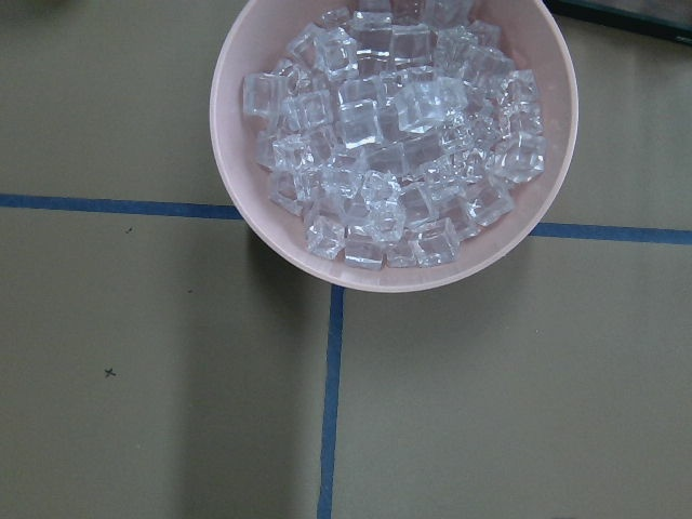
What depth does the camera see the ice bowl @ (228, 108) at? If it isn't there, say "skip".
0.294 m

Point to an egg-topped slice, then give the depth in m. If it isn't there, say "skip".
skip

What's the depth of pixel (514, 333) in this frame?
0.366 m

